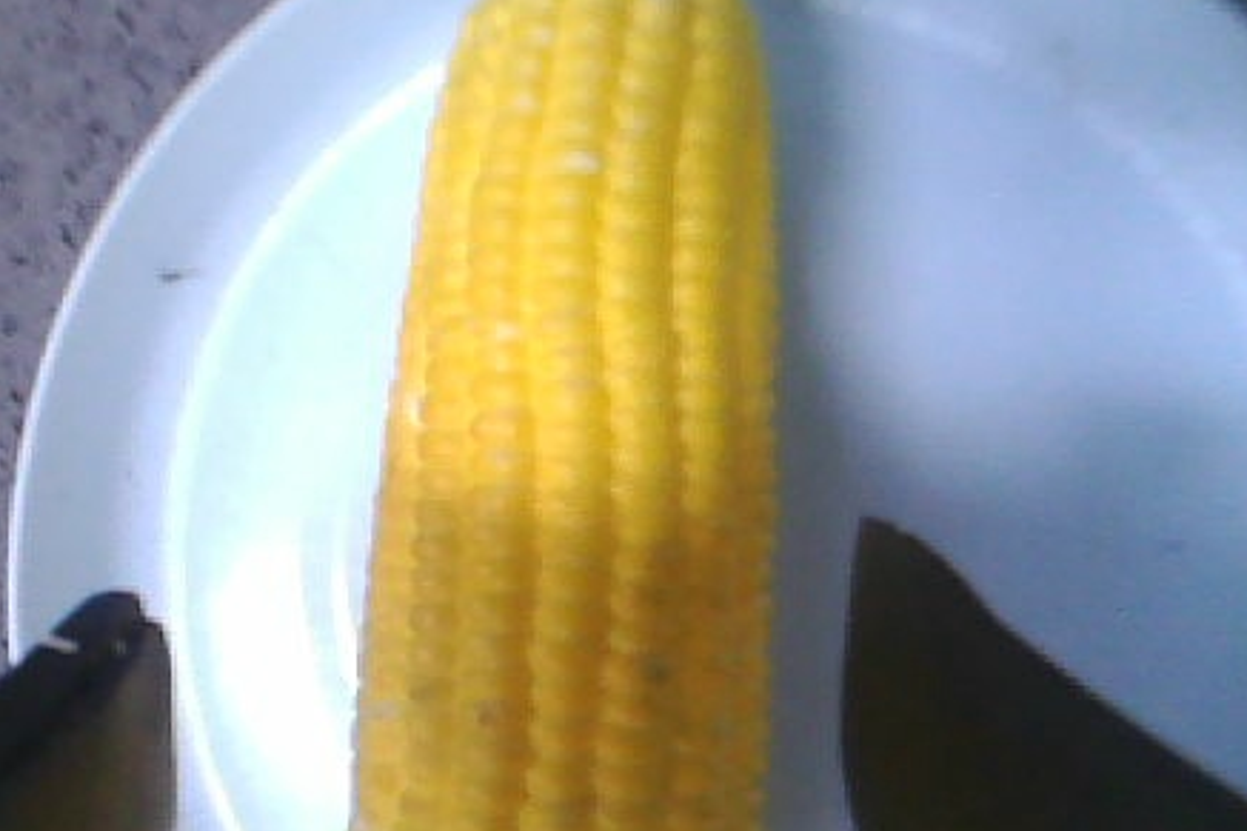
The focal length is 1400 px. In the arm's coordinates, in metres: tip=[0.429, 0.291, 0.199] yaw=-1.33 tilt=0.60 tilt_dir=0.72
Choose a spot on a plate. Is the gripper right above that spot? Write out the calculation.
Plate: at (1097, 264)
Where the gripper would land: (615, 653)
Error right in the image ≈ 0.053 m
Error up in the image ≈ 0.045 m
Image right, in the arm's axes = (cos(yaw), sin(yaw)) = (cos(-1.33), sin(-1.33)) = (0.238, -0.971)
Image up, in the arm's axes = (-sin(yaw), cos(yaw)) = (0.971, 0.238)
Move = error right * image right + error up * image up = 0.053 * (0.238, -0.971) + 0.045 * (0.971, 0.238) = (0.056, -0.041) m
New position = tip + move = (0.429, 0.291) + (0.056, -0.041) = (0.485, 0.250) m
Distance to move = sqrt(0.056^2 + (-0.041)^2) = 0.069 m
Lined up (within 0.02 m)? 0.069 >= 0.02, so no
